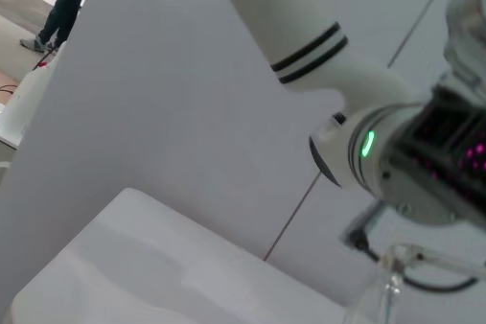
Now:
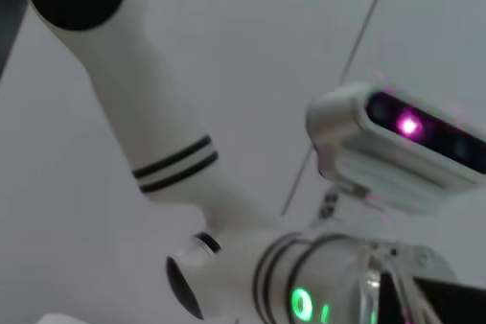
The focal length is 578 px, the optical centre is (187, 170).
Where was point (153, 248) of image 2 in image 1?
[224, 143]
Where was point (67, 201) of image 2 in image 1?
[151, 91]
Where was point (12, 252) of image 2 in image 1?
[98, 130]
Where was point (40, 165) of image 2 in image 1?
[130, 54]
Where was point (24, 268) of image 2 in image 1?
[107, 146]
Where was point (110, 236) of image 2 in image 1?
[186, 127]
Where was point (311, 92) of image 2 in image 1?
[398, 11]
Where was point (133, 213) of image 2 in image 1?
[210, 109]
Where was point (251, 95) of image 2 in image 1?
[339, 8]
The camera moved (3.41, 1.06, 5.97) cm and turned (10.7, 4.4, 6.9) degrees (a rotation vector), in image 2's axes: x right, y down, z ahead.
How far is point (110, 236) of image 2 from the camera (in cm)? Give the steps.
Match in image 1: (186, 127)
Lens distortion: small
Corrected for the turn = (186, 127) rotated by (-10.7, -4.4, -6.9) degrees = (143, 238)
Parallax in x = 143 − 110 = 33 px
Pixels from centre = 143 − 187 = -44 px
Depth = (focal length × move right − pixels from centre × move ahead) ÷ parallax = (578 × 3.41 − (-44) × 5.97) ÷ 33 = (1970.98 − (-262.68)) ÷ 33 = 2233.66 ÷ 33 = 67.7 cm
